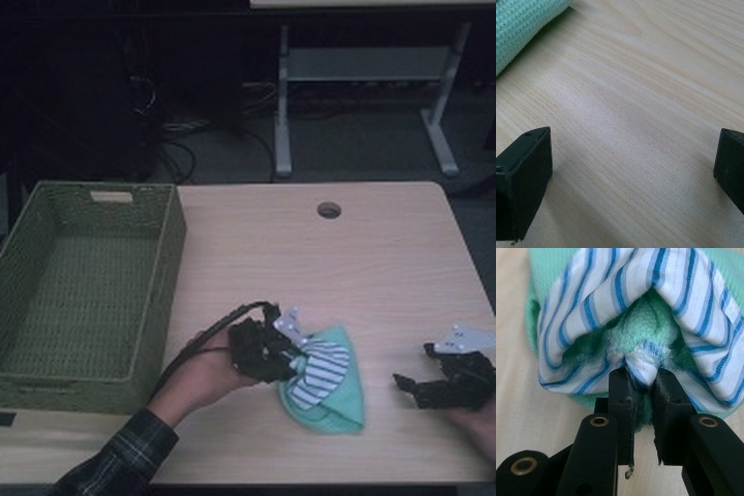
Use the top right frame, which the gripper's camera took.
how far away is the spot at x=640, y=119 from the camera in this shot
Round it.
Roughly 12 cm.
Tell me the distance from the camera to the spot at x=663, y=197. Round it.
I'd estimate 10 cm.
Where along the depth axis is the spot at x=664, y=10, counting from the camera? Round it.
17 cm.
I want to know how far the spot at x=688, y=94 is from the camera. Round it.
Approximately 13 cm.
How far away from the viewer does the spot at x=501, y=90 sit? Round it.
The depth is 13 cm.
